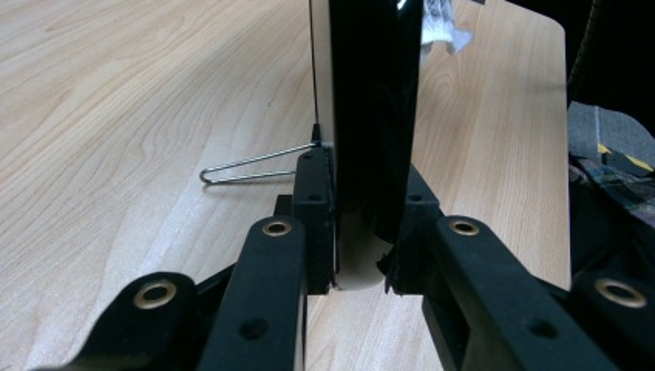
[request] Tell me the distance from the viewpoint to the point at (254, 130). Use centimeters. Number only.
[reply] 23.7
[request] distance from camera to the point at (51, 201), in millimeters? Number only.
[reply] 183
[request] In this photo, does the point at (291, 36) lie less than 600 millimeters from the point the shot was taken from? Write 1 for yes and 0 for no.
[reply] 1
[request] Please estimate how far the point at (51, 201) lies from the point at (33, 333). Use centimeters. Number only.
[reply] 7.0
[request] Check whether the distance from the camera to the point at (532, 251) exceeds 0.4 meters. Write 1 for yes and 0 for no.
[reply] 0
